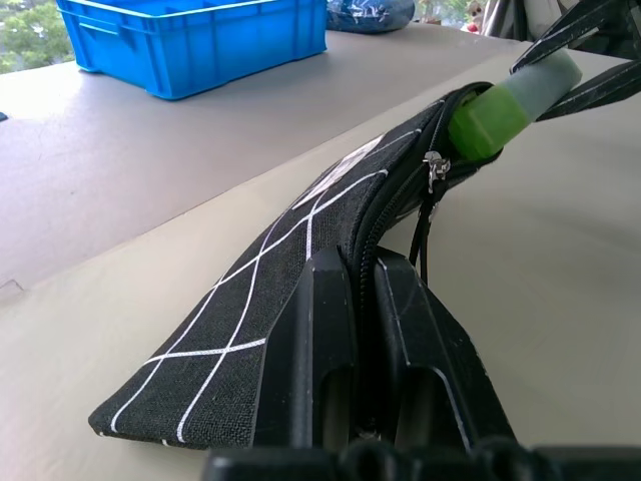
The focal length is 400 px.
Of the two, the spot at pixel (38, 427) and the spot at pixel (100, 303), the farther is the spot at pixel (100, 303).
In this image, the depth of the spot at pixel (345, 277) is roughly 76 millimeters.
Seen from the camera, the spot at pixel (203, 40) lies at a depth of 411 millimeters.
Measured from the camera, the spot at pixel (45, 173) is 279 millimeters away.
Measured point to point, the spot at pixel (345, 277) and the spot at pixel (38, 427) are 137 millimeters apart.
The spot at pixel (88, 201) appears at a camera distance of 250 millimeters.
